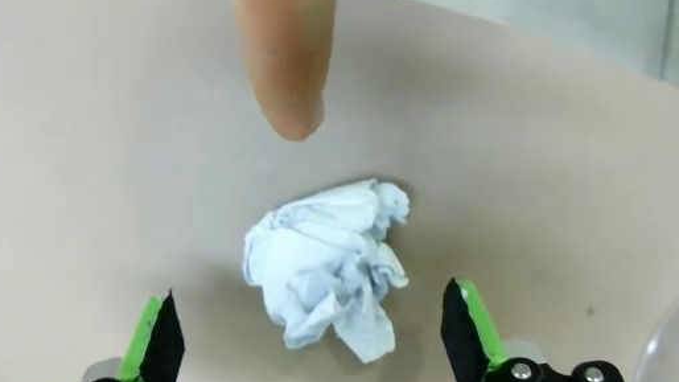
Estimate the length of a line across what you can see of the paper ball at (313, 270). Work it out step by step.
Physical size: about 5.4 cm
Edge pixels: (242, 270), (403, 270)
Size in the image = 403 - 242 = 161 px
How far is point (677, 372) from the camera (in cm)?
15.4
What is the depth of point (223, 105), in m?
0.17
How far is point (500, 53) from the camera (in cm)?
16.2
